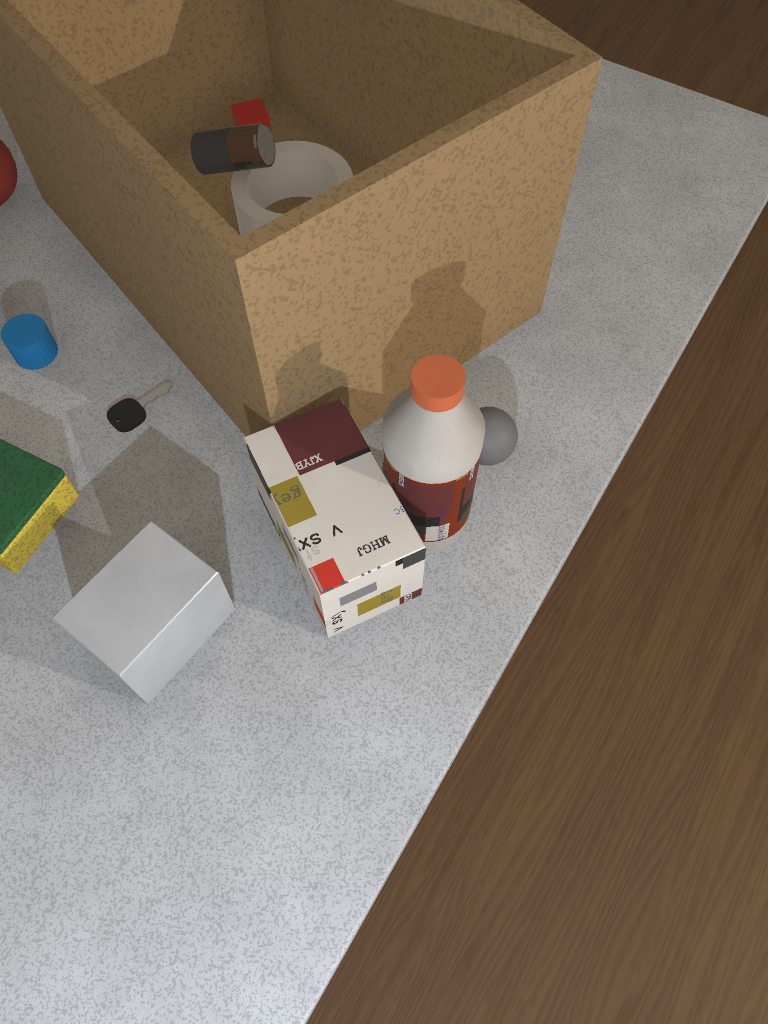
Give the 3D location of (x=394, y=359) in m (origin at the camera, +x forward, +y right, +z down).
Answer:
(0.575, 0.007, -0.108)

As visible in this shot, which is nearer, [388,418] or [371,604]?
[388,418]

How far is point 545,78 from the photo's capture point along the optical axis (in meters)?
0.471

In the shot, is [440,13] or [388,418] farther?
[440,13]

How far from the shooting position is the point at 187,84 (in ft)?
2.418

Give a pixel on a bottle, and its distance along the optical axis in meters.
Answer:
(434, 450), 0.467 meters

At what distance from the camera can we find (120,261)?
623 millimetres

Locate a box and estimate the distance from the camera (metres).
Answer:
(147,611), 0.484 metres

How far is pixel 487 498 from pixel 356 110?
0.370 metres

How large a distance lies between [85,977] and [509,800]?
2.436 ft

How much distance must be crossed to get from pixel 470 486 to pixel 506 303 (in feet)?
0.605

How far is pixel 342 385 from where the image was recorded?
0.555 metres

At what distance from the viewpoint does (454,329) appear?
1.970 feet

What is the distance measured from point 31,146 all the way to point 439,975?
99.8 centimetres

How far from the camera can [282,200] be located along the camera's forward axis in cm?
73.3

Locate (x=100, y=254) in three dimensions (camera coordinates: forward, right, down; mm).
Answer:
(671, -234, -213)

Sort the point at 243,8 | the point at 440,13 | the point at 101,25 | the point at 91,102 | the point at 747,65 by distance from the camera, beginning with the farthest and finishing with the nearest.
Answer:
1. the point at 747,65
2. the point at 243,8
3. the point at 101,25
4. the point at 440,13
5. the point at 91,102

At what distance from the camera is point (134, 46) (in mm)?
681

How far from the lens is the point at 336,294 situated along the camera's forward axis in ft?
1.568
